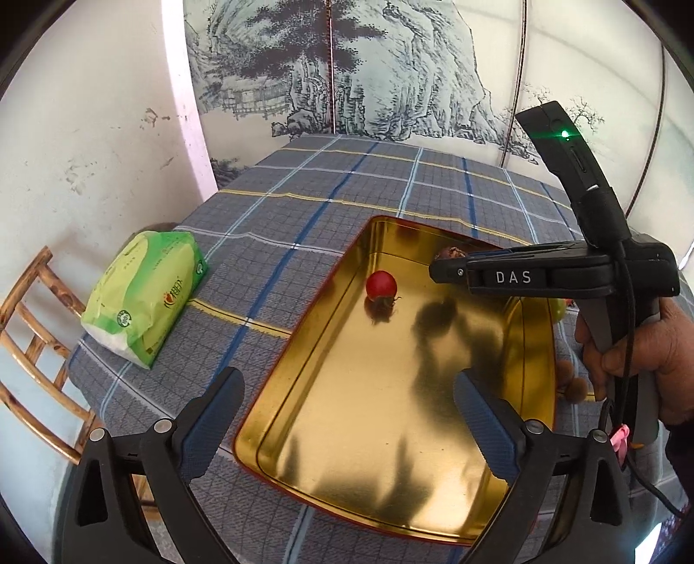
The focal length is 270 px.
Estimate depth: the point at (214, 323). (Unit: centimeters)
22.4 cm, roughly.
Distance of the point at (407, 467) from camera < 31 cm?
Yes
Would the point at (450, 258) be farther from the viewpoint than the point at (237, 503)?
Yes
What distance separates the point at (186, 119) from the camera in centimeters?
It's 68.3 cm away.
